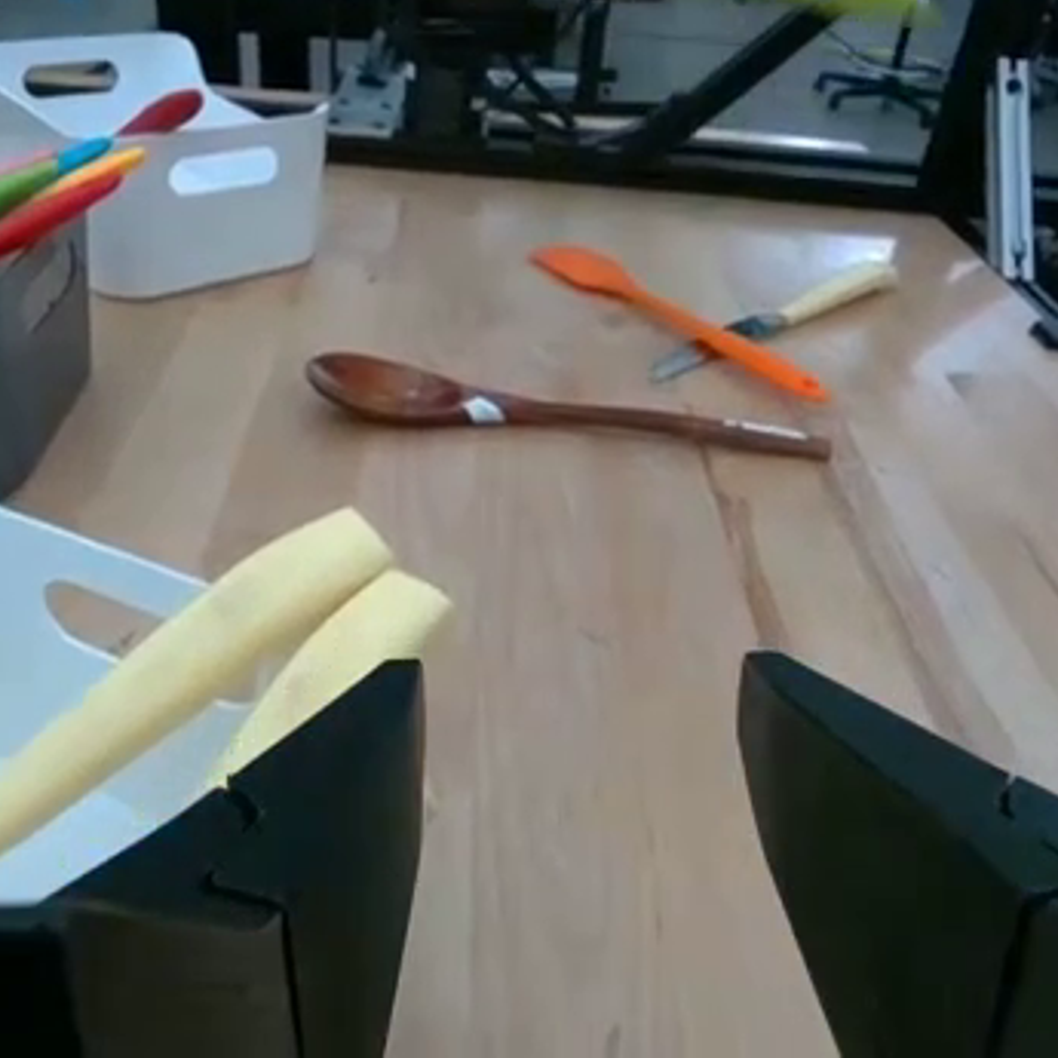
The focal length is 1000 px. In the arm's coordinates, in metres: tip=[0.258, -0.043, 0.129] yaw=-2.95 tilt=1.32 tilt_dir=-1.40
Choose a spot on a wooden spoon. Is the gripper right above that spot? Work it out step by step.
Wooden spoon: at (375, 387)
Spot straight below the gripper: below the picture
Error right in the picture ≈ -0.046 m
Error up in the picture ≈ 0.297 m
Picture right, in the arm's axes = (cos(yaw), sin(yaw)) = (cos(-2.95), sin(-2.95)) = (-0.982, -0.190)
Picture up, in the arm's axes = (-sin(yaw), cos(yaw)) = (0.190, -0.982)
Move = error right × picture right + error up × picture up = -0.046 × (-0.982, -0.190) + 0.297 × (0.190, -0.982) = (0.102, -0.283) m
Target = tip + move = (0.258, -0.043) + (0.102, -0.283) = (0.360, -0.326) m
Distance to move = √(0.102² + (-0.283)²) = 0.301 m
Lined up (within 0.02 m)? 0.301 ≥ 0.02, so no
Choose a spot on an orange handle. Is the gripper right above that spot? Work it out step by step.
Orange handle: at (670, 311)
Spot straight below the gripper: below the picture
Error right in the picture ≈ 0.095 m
Error up in the picture ≈ 0.406 m
Picture right, in the arm's axes = (cos(yaw), sin(yaw)) = (cos(-2.95), sin(-2.95)) = (-0.982, -0.190)
Picture up, in the arm's axes = (-sin(yaw), cos(yaw)) = (0.190, -0.982)
Move = error right × picture right + error up × picture up = 0.095 × (-0.982, -0.190) + 0.406 × (0.190, -0.982) = (-0.016, -0.417) m
Target = tip + move = (0.258, -0.043) + (-0.016, -0.417) = (0.242, -0.460) m
Distance to move = √((-0.016)² + (-0.417)²) = 0.417 m
Lined up (within 0.02 m)? 0.417 ≥ 0.02, so no
